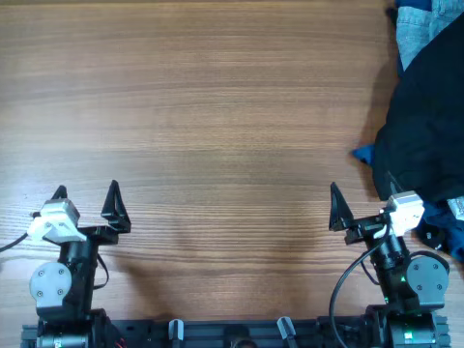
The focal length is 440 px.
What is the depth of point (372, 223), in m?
0.683
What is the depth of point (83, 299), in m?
0.658
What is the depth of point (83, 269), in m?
0.673
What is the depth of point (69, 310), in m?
0.601
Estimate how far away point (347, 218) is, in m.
0.683
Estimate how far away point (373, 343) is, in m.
0.711
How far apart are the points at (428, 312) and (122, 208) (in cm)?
50.6
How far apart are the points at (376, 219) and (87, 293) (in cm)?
45.7
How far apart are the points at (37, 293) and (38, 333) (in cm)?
9.6
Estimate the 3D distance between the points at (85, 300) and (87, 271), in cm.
4.3
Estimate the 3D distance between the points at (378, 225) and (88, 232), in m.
0.448
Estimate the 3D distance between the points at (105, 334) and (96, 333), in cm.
5.8
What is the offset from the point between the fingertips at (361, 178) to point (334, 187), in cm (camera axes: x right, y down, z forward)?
-4.9, 1.4, -1.9
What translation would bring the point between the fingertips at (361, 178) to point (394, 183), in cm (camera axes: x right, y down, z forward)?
5.2, 0.8, -1.2
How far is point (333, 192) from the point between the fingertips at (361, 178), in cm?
5.6
